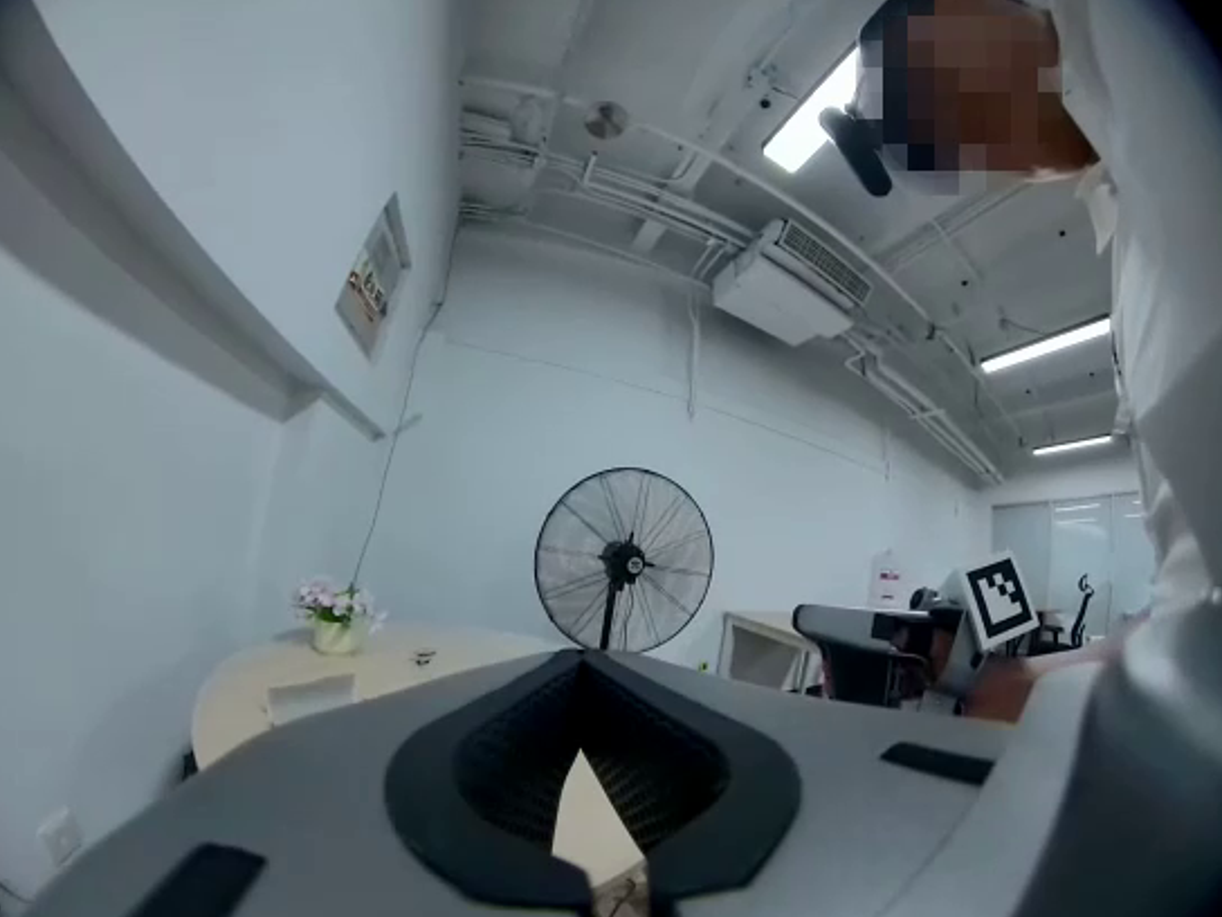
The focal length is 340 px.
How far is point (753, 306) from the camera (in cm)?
208.2
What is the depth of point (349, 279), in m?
0.949
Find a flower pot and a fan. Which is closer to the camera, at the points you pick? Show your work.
Flower pot: at (329, 637), depth ≈ 65.4 cm
Fan: at (623, 549), depth ≈ 136.8 cm
Compare the depths: 65.4 < 136.8
Answer: flower pot
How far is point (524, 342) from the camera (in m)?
1.975
